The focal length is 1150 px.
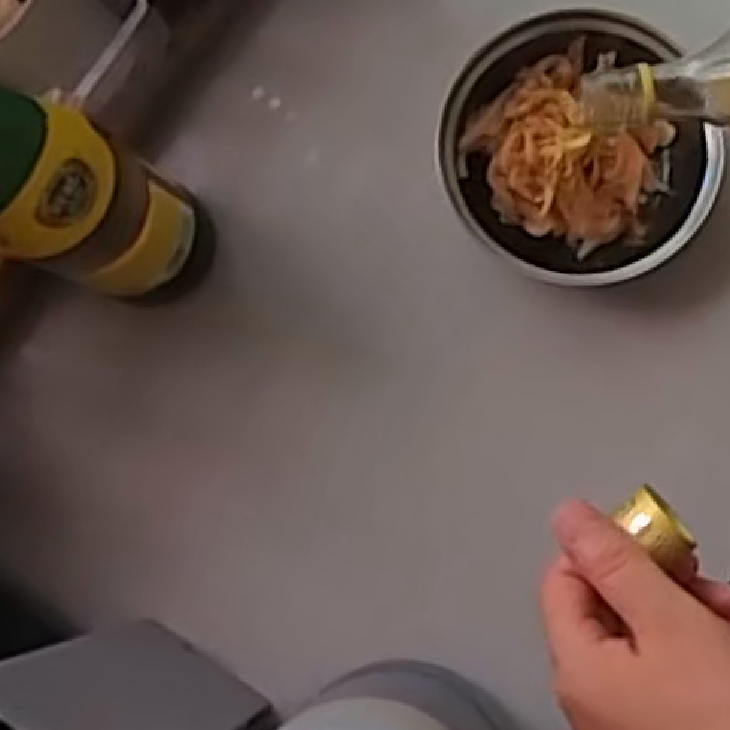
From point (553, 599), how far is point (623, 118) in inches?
8.98

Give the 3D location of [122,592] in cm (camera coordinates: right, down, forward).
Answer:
(-11.7, 11.2, 62.3)

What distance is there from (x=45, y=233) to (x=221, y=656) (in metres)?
0.242

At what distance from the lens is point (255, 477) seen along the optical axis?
0.651 metres

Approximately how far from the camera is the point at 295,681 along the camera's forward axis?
24.47 inches

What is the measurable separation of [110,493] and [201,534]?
0.051m

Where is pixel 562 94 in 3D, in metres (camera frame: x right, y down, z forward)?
(0.101, -0.140, 0.576)

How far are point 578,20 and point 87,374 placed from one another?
315 millimetres

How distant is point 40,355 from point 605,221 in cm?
29.8

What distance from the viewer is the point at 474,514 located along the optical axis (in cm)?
66.4

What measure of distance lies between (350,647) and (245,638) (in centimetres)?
5.5

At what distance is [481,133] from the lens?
1.944 feet

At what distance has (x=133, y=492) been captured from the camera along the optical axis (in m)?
0.635

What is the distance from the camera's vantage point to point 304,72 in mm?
667

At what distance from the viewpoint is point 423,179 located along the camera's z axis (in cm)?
67.4

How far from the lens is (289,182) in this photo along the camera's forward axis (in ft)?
2.178

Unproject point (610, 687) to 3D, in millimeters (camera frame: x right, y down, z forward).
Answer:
(80, 104, 376)

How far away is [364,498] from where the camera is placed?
0.659 metres
